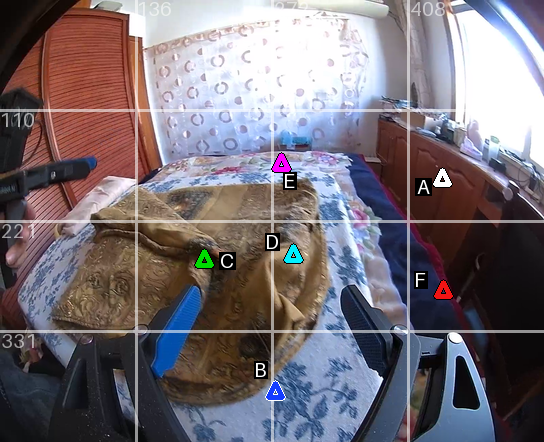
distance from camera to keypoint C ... 194 mm.
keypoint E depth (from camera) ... 1266 mm.
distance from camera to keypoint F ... 412 mm.
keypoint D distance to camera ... 181 mm.
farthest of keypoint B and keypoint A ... Keypoint A.
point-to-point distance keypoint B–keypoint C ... 133 mm.
